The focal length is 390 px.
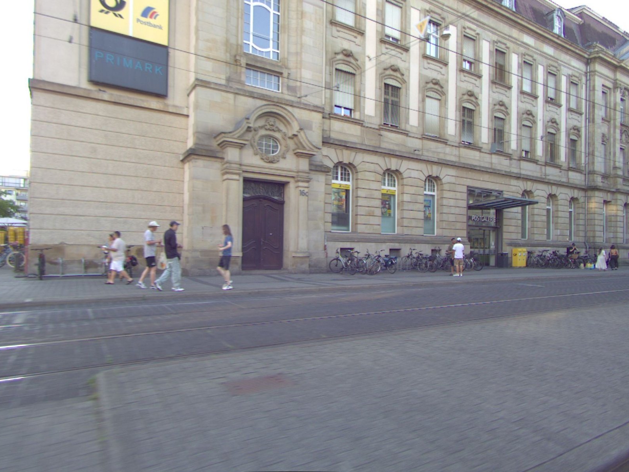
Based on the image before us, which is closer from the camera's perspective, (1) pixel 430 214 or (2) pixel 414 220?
(2) pixel 414 220

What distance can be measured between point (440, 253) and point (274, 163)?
1207 cm

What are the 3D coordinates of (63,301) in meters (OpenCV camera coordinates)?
(-5.39, 1.36, 8.04)

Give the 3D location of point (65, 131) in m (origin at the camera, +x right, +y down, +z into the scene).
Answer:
(-9.43, -3.78, 14.21)

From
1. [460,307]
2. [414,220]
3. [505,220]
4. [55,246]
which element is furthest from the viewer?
[505,220]

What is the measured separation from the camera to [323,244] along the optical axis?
19.1 metres

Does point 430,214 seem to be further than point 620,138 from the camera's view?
No

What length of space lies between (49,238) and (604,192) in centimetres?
4097

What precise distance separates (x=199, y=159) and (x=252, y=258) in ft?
15.5

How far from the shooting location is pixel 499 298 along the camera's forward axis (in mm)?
10578

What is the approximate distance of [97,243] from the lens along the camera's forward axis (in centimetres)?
1477

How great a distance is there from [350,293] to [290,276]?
4.60 metres

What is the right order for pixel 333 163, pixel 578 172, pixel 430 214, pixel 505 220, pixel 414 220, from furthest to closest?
pixel 578 172
pixel 505 220
pixel 430 214
pixel 414 220
pixel 333 163

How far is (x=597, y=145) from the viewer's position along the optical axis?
3545cm

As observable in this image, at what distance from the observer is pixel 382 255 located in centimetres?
1918

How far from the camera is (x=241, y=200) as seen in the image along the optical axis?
16993 millimetres

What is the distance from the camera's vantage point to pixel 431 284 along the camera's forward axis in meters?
14.0

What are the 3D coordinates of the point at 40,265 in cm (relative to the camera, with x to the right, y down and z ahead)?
(-912, 95, 1242)

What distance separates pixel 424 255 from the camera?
20.8 m

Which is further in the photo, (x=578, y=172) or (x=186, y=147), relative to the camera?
(x=578, y=172)

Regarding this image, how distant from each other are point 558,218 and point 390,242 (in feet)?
60.6

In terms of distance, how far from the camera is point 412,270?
20.0 m

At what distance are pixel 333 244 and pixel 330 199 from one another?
2.39 m
